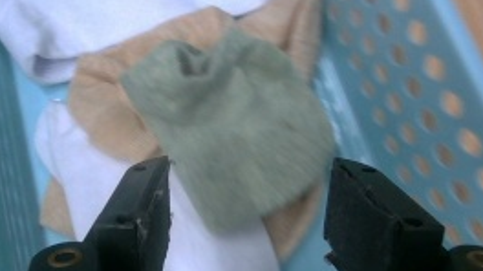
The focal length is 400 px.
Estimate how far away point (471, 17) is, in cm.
22.6
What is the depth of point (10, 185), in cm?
20.5
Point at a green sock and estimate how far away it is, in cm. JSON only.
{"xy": [231, 108], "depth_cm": 16.8}
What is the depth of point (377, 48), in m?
0.174
